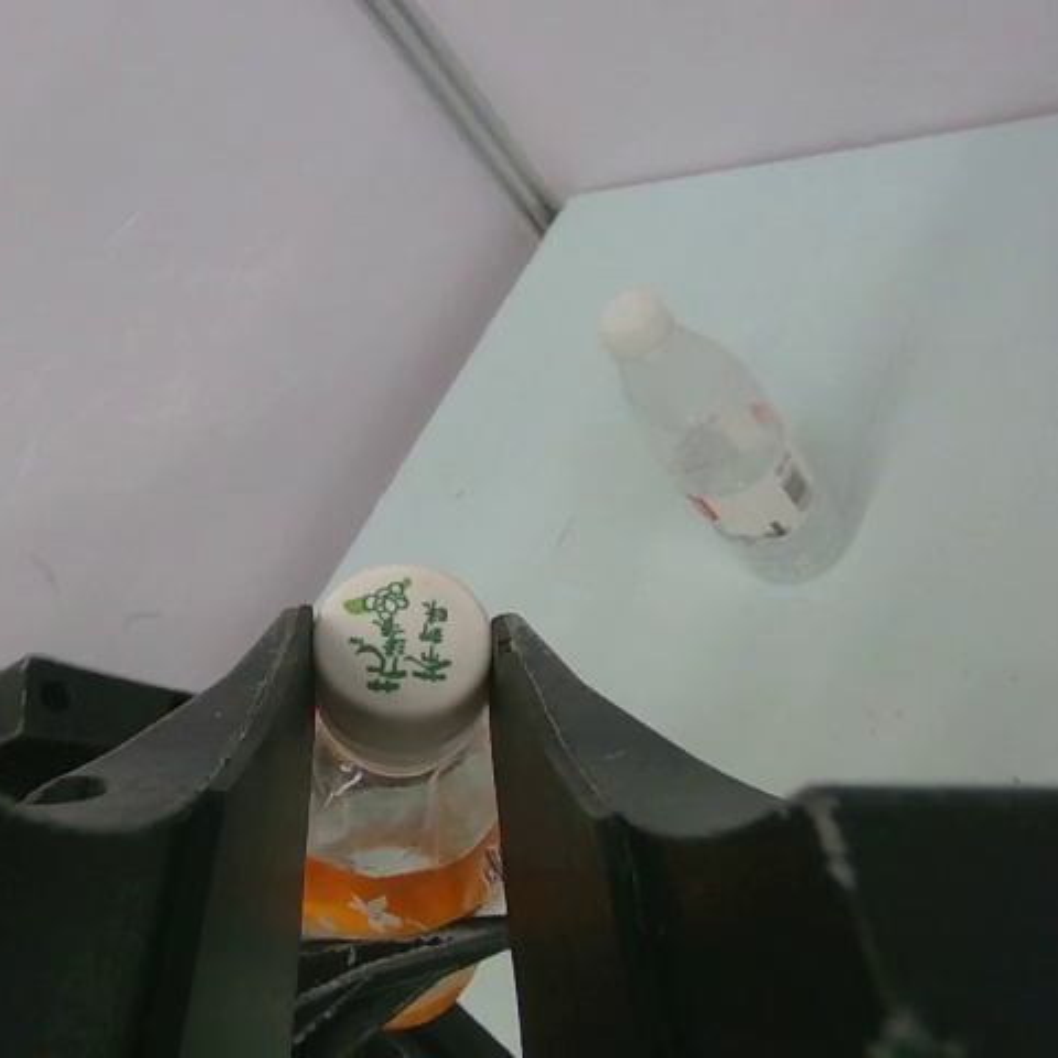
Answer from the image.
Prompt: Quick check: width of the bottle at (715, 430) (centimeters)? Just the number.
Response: 6.0

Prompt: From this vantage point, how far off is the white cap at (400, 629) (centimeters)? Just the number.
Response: 13.4

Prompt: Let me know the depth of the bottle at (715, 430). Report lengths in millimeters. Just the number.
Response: 432

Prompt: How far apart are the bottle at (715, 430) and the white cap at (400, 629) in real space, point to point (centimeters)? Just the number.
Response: 34.2

